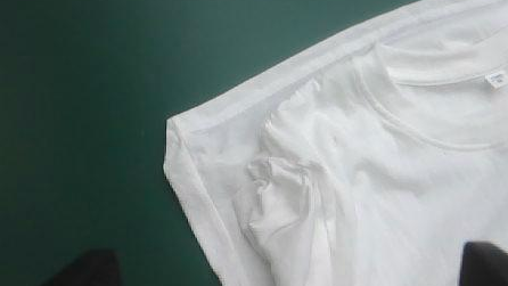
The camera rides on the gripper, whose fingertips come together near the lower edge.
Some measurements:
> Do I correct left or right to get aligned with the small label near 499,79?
right
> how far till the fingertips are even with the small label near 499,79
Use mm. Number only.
308
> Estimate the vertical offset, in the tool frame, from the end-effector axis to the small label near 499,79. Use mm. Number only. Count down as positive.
37
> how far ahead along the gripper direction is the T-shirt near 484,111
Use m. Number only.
0.294
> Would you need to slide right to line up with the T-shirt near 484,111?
Yes.
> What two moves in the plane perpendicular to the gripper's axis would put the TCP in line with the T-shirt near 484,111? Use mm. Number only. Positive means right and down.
[147, 58]
